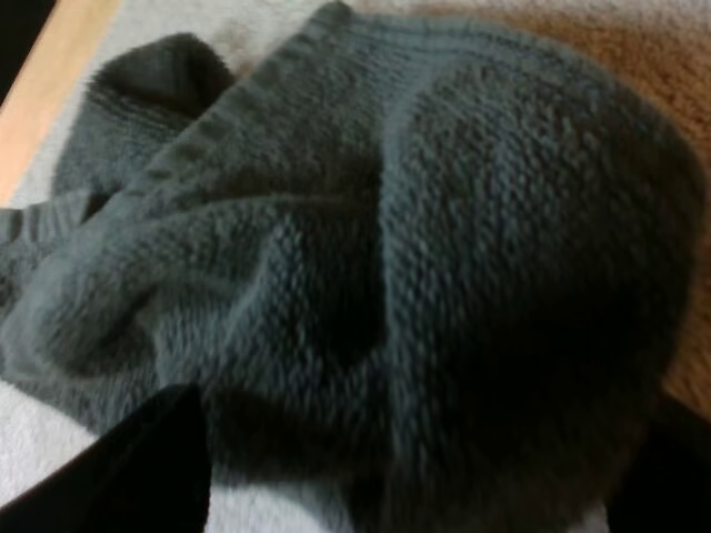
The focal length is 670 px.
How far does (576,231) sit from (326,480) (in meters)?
0.056

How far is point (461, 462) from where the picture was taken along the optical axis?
0.096m

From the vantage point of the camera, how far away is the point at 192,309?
13.3 cm

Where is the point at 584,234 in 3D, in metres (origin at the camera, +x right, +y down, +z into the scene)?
(0.033, -0.006, 0.102)

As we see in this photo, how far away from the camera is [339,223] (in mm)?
120

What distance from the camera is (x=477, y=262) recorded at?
10.1 centimetres

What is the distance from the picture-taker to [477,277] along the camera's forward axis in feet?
0.329

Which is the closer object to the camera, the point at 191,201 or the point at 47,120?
the point at 191,201

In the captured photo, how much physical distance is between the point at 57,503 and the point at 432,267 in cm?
5.8

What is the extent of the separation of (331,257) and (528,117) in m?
0.040

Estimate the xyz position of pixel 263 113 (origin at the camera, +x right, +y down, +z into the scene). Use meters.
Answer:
(-0.025, -0.041, 0.169)

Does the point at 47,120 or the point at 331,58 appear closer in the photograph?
the point at 331,58

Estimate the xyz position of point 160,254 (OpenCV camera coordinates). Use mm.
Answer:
(-41, -5, 139)

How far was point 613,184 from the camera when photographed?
10.5cm

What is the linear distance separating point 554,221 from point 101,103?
0.152 metres

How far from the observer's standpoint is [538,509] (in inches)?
3.94

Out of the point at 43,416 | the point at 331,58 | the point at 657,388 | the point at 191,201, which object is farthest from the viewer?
the point at 43,416

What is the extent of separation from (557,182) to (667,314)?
0.026m

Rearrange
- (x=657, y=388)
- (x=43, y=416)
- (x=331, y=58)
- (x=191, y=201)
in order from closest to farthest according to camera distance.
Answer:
(x=657, y=388) < (x=191, y=201) < (x=331, y=58) < (x=43, y=416)

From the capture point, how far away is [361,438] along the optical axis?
10.6cm

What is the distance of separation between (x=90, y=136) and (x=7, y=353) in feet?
0.221

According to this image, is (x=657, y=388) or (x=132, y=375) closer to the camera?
(x=657, y=388)

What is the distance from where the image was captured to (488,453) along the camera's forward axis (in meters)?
0.097
